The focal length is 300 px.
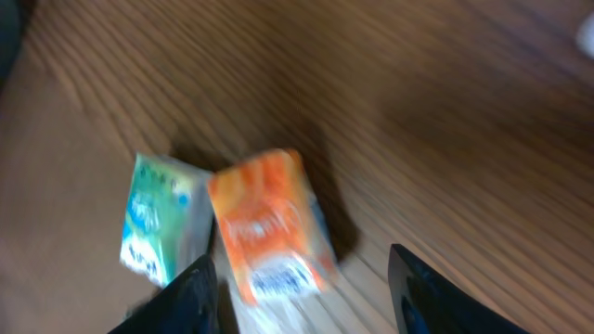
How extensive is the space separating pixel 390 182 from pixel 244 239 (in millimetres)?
84

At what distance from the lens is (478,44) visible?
144 millimetres

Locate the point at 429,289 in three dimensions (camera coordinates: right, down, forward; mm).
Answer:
(30, 27, 66)

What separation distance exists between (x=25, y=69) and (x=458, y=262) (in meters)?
0.38

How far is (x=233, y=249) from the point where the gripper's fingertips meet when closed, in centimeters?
7.7

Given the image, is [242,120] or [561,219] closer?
[561,219]

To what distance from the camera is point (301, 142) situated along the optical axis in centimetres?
17.9

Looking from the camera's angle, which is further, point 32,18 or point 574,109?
point 32,18

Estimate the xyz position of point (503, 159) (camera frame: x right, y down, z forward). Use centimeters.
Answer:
(9.9, -0.3, 14.2)

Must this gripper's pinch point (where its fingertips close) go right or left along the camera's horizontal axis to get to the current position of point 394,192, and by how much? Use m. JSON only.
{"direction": "right", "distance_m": 0.054}

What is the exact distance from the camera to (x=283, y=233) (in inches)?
6.05

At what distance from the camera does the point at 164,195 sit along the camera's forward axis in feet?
0.58

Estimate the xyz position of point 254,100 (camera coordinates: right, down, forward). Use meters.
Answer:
(-0.025, -0.041, 0.190)

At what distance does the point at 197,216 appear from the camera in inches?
7.19

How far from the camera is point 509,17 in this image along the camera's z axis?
0.14 metres

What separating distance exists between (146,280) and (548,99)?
0.28 metres

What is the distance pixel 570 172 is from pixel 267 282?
150 millimetres

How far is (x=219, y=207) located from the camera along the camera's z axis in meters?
0.17

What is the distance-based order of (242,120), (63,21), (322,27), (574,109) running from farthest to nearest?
1. (63,21)
2. (242,120)
3. (322,27)
4. (574,109)

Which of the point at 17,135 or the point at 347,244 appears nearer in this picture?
the point at 347,244

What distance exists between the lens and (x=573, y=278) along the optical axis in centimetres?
13.4

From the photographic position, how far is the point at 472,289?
148 millimetres

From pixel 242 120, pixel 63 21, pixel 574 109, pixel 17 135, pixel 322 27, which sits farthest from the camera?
pixel 17 135

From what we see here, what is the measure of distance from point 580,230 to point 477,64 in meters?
0.09

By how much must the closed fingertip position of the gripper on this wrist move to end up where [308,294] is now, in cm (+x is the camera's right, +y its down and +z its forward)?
(0.9, 4.3, 8.6)

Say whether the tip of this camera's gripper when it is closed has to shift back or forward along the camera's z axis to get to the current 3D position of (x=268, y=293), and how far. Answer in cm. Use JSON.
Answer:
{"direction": "forward", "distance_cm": 6.2}

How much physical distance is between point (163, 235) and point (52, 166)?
17.2cm
